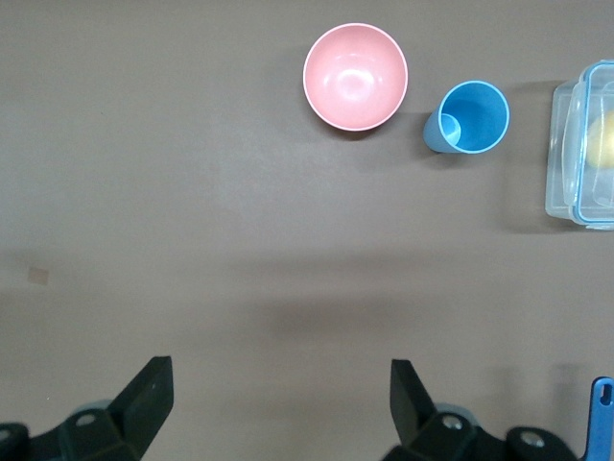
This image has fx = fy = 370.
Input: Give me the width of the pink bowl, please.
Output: roughly 13.6 centimetres
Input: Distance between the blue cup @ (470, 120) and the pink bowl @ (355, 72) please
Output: roughly 17.0 centimetres
